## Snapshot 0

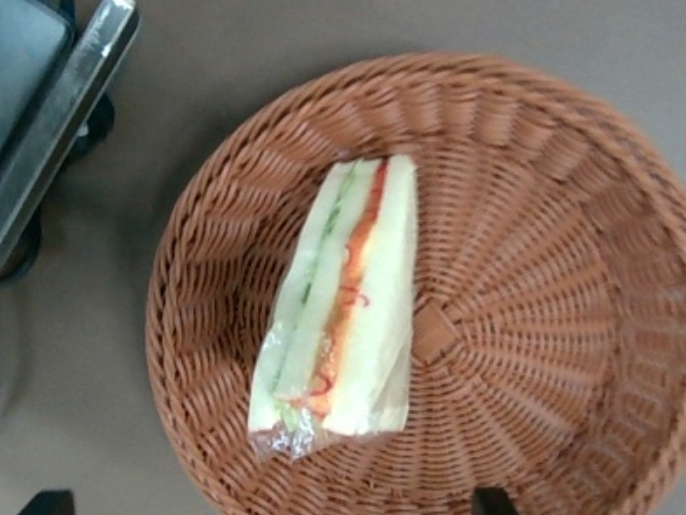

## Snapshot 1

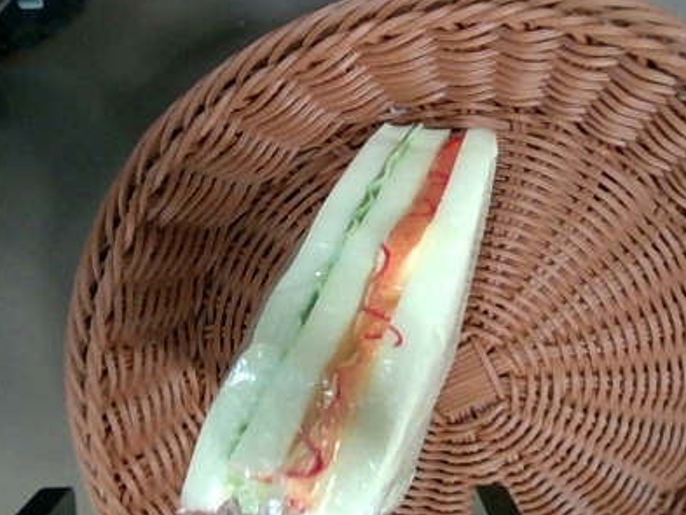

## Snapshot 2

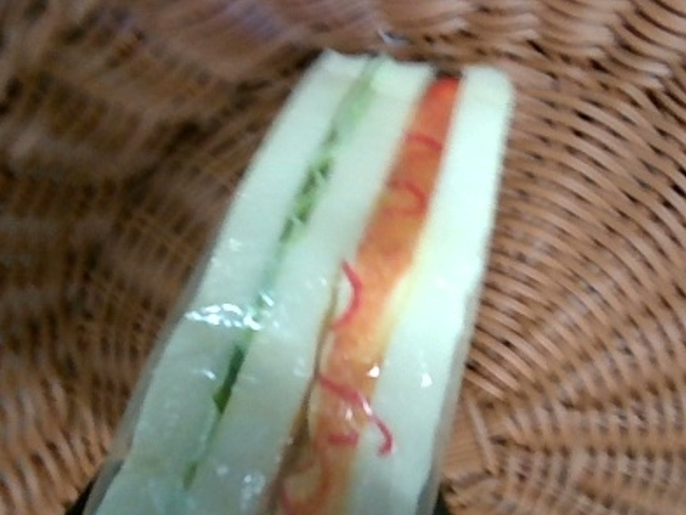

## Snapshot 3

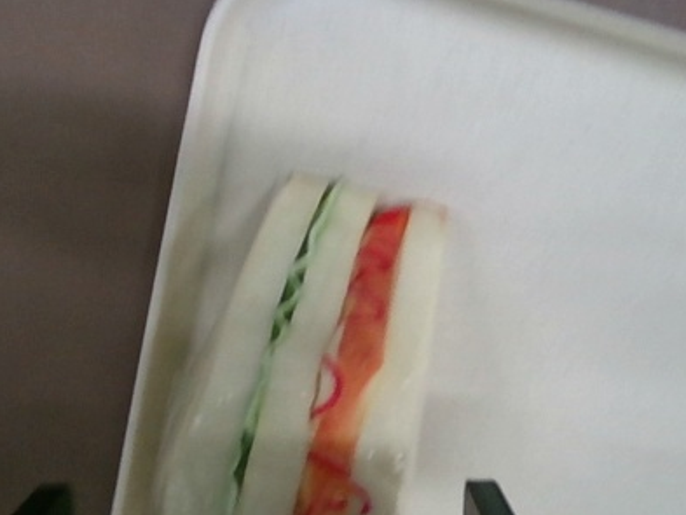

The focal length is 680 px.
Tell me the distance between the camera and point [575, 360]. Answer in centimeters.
21.1 centimeters
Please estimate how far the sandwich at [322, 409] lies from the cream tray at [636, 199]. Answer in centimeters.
11.9 centimeters
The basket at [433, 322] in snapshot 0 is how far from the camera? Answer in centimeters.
37.7 centimeters
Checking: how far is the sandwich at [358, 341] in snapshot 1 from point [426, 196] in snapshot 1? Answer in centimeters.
5.8 centimeters
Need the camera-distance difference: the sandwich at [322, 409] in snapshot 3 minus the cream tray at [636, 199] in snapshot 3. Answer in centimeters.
-5.6 centimeters
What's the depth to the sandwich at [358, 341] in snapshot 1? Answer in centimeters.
19.5 centimeters
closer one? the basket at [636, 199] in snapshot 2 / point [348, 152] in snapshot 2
point [348, 152] in snapshot 2
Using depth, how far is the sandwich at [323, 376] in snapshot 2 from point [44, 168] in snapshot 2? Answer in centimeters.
9.4 centimeters
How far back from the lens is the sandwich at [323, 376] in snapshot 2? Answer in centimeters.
12.3 centimeters
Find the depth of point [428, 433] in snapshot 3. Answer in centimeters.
21.6 centimeters
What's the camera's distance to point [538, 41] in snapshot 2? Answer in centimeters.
17.1 centimeters
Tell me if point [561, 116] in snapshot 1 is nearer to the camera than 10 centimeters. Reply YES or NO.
NO
